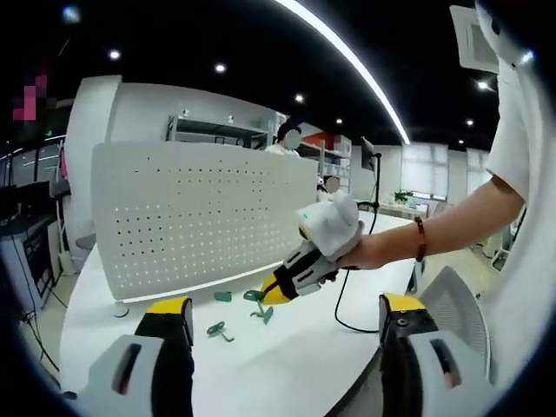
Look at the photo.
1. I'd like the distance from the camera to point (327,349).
26.1 cm
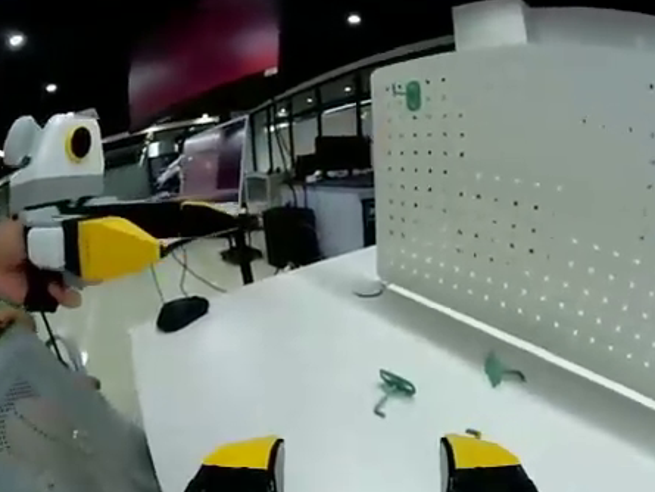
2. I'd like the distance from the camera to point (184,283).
281.0 cm
